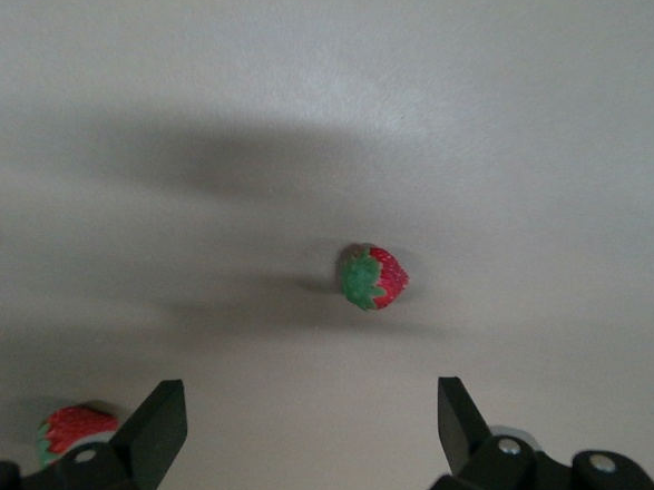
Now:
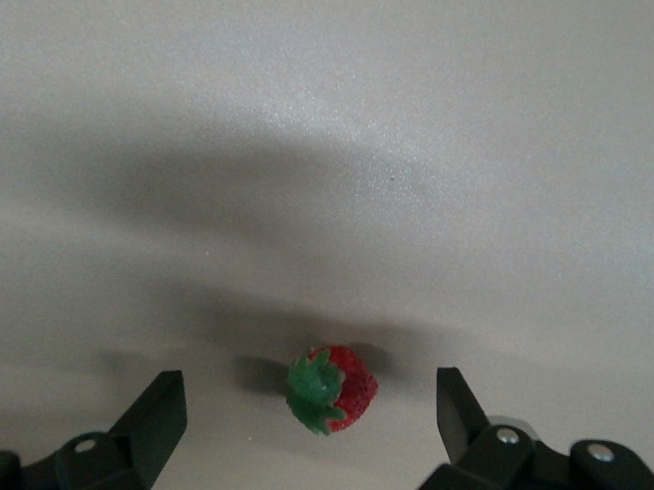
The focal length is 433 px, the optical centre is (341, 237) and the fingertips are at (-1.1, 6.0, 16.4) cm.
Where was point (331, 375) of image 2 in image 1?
[372, 266]
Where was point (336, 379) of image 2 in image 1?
[376, 268]
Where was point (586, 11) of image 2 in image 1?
out of view
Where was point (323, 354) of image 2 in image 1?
[365, 252]
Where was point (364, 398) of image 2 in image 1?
[398, 284]
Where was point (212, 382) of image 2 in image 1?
[269, 288]
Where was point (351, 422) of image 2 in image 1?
[391, 299]
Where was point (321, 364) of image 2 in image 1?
[364, 259]
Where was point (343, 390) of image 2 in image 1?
[382, 274]
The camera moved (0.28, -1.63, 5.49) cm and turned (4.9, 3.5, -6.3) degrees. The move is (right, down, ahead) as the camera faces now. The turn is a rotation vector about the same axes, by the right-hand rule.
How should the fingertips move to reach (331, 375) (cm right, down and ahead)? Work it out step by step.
In image 1: (372, 266)
Lens distortion: small
With the camera's turn undone = (372, 266) rotated by (-4.9, -3.5, 6.3) degrees = (340, 305)
Parallax in y = 305 - 375 = -70 px
Pixels from centre = 305 - 237 = 68 px
Depth = (focal length × move down - pixels from centre × move ahead) / parallax = (433 × (-1.63) - 68 × 5.49) / (-70) = (-705.79 - 373.32) / (-70) = -1079.11 / (-70) = 15.4 cm
Right of the camera = (x - centre x) × depth / focal length = (331 - 341) × 15.4 / 433 = -0.4 cm
Down from the camera = (y - centre y) × depth / focal length = (375 - 237) × 15.4 / 433 = 4.9 cm
From the fingertips = (right, down, depth) - fingertips = (-0.4, 4.9, 15.4) - (-1.1, 6.0, 16.4) = (0.7, -1.1, -1.0) cm
Between the fingers? maybe
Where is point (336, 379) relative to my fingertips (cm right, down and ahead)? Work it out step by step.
In image 1: (376, 268)
Lens distortion: small
With the camera's turn undone = (376, 268) rotated by (-4.9, -3.5, 6.3) degrees = (344, 308)
Parallax in y = 308 - 379 = -71 px
Pixels from centre = 308 - 237 = 71 px
Depth = (focal length × move down - pixels from centre × move ahead) / parallax = (433 × (-1.63) - 71 × 5.49) / (-71) = (-705.79 - 389.79) / (-71) = -1095.58 / (-71) = 15.4 cm
Right of the camera = (x - centre x) × depth / focal length = (336 - 341) × 15.4 / 433 = -0.2 cm
Down from the camera = (y - centre y) × depth / focal length = (379 - 237) × 15.4 / 433 = 5.1 cm
From the fingertips = (right, down, depth) - fingertips = (-0.2, 5.1, 15.4) - (-1.1, 6.0, 16.4) = (0.9, -0.9, -1.0) cm
Between the fingers? yes
